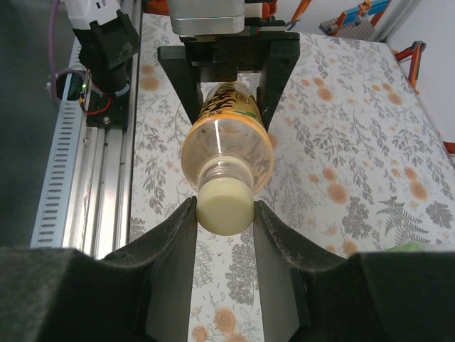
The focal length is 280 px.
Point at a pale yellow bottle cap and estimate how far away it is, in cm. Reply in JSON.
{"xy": [225, 209], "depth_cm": 13.7}
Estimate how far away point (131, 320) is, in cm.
5.6
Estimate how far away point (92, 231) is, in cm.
41.8
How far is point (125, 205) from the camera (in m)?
0.446
